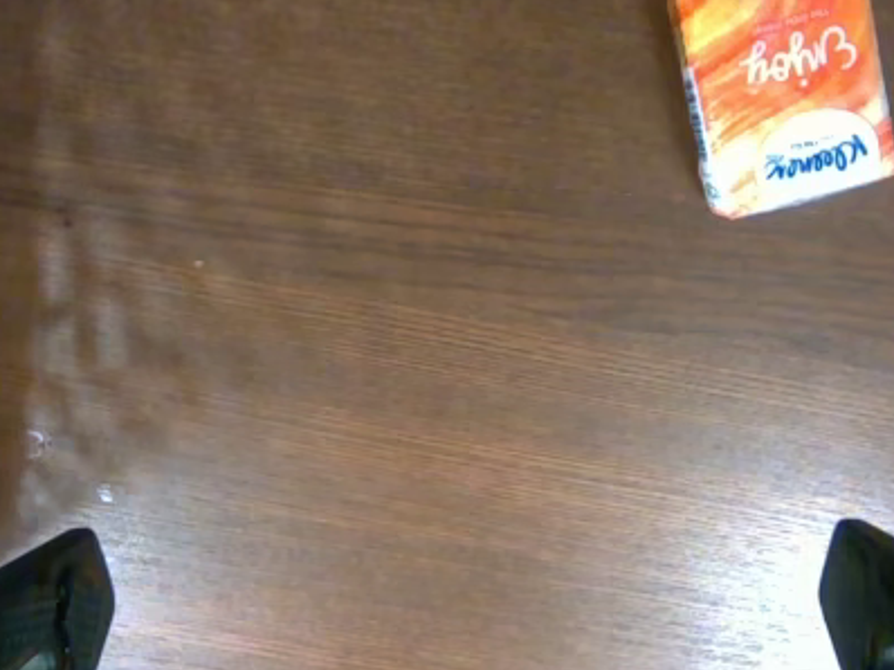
From the wrist camera view, how far is the orange packet from the fingertips?
approx. 18.4cm

